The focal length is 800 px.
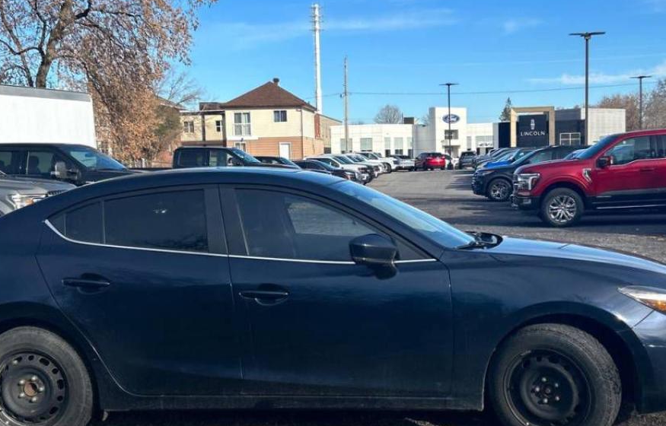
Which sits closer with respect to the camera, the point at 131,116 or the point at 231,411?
the point at 231,411

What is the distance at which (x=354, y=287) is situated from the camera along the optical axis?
173 inches

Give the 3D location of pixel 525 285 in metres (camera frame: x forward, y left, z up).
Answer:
(4.33, -1.05, -0.40)

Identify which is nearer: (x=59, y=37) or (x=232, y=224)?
(x=232, y=224)

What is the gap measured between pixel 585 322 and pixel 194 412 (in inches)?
98.8

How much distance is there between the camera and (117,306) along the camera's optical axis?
4.51m

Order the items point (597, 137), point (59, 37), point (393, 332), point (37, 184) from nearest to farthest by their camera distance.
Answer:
1. point (393, 332)
2. point (37, 184)
3. point (59, 37)
4. point (597, 137)

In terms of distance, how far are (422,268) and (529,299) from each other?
23.5 inches

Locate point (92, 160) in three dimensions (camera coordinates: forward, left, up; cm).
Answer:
(1671, 497, 109)

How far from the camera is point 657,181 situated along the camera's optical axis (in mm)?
15894

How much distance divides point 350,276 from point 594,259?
1.43 m

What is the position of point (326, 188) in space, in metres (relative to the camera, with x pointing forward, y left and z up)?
(4.72, 0.04, 0.14)

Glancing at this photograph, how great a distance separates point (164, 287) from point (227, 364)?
1.83 feet

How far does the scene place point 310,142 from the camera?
2938 inches

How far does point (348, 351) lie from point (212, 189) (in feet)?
4.07

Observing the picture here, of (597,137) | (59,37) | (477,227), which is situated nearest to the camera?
(477,227)

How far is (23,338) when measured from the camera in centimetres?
458

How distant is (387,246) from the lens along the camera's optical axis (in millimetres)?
4364

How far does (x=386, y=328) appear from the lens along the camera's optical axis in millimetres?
4366

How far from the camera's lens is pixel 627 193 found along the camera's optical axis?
1601 cm

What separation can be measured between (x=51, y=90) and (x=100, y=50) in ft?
23.4

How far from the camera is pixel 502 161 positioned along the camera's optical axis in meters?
27.1

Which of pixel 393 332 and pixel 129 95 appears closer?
pixel 393 332
